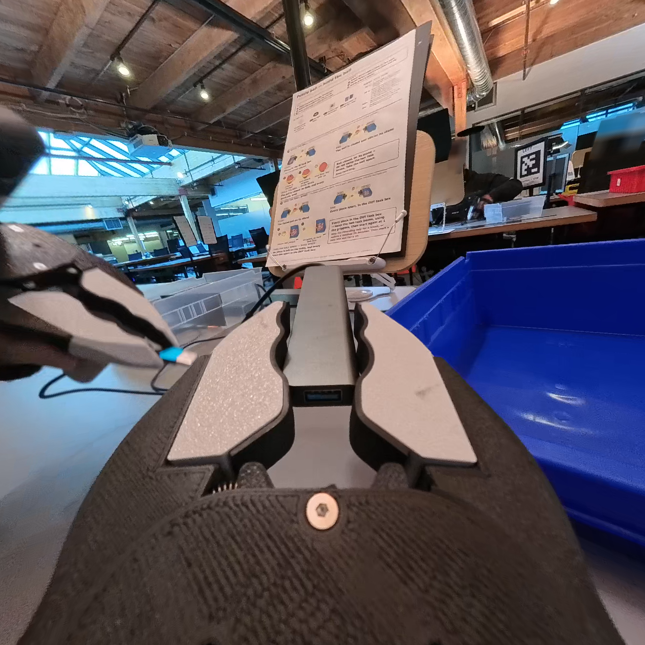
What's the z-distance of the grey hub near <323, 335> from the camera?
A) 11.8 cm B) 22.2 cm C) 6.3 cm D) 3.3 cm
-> A
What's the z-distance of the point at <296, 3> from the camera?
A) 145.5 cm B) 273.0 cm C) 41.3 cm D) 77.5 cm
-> D
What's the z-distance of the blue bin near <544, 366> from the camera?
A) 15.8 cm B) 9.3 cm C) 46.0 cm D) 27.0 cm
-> D
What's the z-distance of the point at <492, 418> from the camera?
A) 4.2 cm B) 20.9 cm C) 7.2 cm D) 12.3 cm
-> C
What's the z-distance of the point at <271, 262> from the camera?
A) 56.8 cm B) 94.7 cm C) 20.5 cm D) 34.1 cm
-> A
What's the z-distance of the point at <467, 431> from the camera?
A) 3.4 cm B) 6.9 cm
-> B
